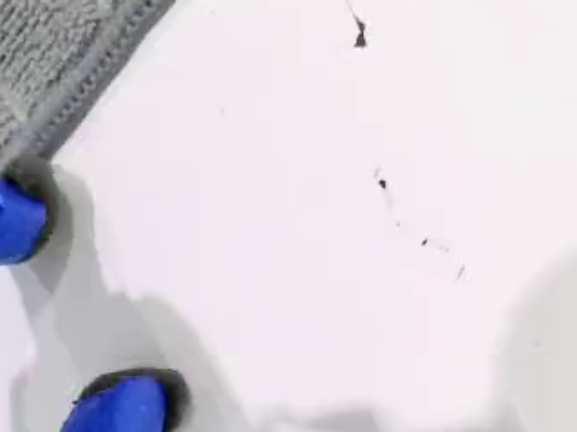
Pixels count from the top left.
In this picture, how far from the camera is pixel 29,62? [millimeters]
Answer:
133 mm.
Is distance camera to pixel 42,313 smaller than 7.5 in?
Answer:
Yep.
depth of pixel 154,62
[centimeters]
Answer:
12.9 cm.
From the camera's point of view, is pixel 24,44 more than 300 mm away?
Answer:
Nope.
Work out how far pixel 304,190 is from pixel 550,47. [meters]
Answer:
0.038 m.
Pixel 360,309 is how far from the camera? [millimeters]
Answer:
122 mm.
